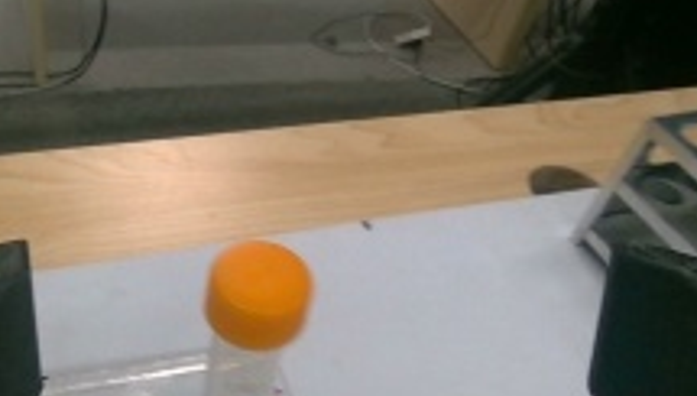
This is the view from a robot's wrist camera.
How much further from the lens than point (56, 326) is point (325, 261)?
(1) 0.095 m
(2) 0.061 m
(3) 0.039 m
2

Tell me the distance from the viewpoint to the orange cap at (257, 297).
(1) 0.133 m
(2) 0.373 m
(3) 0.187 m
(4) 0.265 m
1

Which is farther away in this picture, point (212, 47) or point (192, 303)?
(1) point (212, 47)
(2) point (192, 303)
1

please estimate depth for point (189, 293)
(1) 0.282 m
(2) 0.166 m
1

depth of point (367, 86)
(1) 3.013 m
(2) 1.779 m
2

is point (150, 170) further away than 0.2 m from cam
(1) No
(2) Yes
2

